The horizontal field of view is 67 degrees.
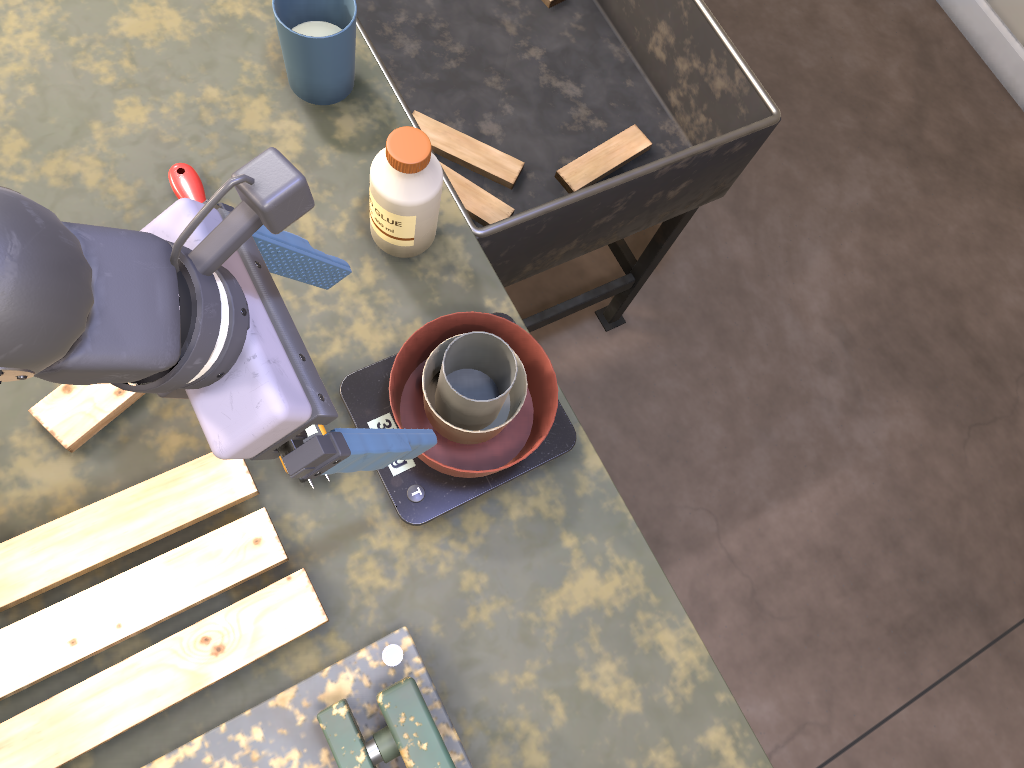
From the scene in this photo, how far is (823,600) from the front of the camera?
1.641 m

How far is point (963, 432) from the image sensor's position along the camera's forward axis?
183.3 centimetres

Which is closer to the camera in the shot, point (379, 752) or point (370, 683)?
point (379, 752)

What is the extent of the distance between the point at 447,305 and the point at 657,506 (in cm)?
95.1

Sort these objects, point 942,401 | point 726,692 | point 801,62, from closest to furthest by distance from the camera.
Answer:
point 726,692, point 942,401, point 801,62

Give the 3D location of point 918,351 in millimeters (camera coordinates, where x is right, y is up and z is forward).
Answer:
(983, 79, 1888)

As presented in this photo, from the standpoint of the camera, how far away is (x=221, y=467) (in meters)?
0.735

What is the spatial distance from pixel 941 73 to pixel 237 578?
2.355 meters

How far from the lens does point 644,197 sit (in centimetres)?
110.9

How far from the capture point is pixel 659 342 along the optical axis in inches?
70.08

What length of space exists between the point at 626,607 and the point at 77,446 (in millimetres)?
546

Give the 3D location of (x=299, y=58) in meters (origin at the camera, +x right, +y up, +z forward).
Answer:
(-0.227, 0.348, 0.834)

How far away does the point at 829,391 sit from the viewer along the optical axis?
1.811 meters

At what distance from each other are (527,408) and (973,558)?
1417 millimetres

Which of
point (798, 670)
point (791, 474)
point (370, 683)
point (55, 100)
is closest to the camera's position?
point (370, 683)

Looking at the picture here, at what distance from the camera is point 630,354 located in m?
1.758

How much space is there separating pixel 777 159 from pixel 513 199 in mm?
1098

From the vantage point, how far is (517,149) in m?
1.238

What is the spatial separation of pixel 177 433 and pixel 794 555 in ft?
4.380

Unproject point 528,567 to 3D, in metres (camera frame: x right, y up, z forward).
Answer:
(0.016, -0.180, 0.767)

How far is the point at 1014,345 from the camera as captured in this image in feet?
6.369

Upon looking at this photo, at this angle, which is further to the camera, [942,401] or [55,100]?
[942,401]

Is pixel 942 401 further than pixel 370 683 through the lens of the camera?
Yes
